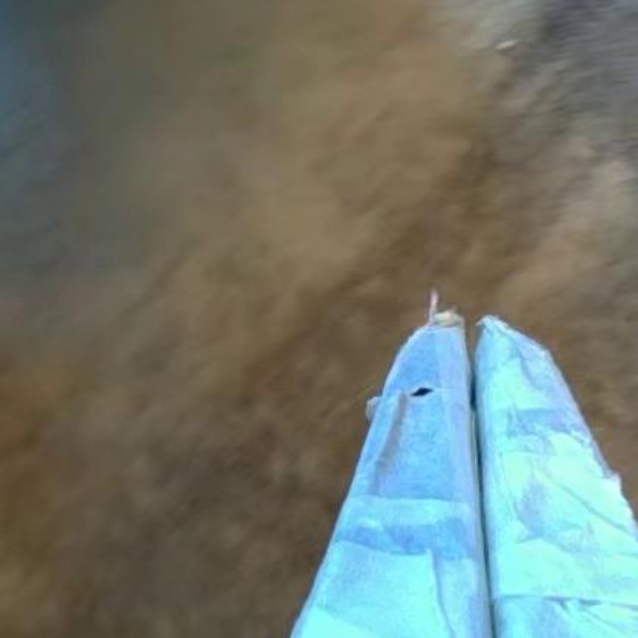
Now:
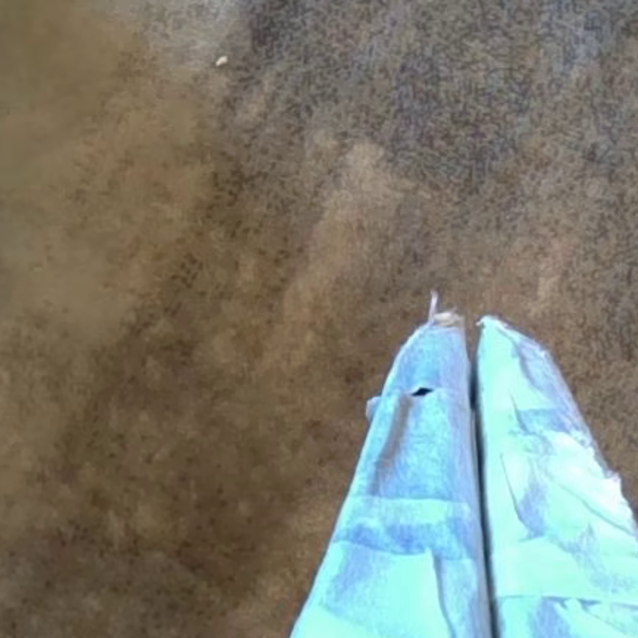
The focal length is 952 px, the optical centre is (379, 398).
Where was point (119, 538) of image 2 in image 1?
[278, 478]
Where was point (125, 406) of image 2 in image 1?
[319, 353]
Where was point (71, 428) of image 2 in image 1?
[261, 358]
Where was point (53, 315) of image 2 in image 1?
[274, 244]
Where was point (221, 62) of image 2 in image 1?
[504, 46]
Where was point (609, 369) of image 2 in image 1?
out of view
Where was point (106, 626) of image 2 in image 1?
[240, 560]
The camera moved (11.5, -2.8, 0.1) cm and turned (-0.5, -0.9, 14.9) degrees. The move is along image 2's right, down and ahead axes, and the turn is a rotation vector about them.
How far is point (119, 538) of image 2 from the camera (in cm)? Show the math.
Same point in image 1: (278, 478)
Lens distortion: small
Corrected for the turn = (278, 478) rotated by (0.5, 0.9, -14.9) degrees = (316, 491)
Shift in x = 316 - 119 = 197 px
Pixels from centre = 316 - 379 = -63 px
Depth = (focal length · move right - pixels from centre · move ahead) / shift = (952 · 11.5 - (-63) · 0.1) / 197 = (10948 - (-6.3)) / 197 = 10954.3 / 197 = 55.6 cm
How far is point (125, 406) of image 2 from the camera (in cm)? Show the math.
Same point in image 1: (319, 353)
Lens distortion: small
Corrected for the turn = (319, 353) rotated by (0.5, 0.9, -14.9) degrees = (323, 360)
Shift in x = 323 - 125 = 198 px
Pixels from centre = 323 - 379 = -56 px
Depth = (focal length · move right - pixels from centre · move ahead) / shift = (952 · 11.5 - (-56) · 0.1) / 198 = (10948 - (-5.6)) / 198 = 10953.6 / 198 = 55.3 cm
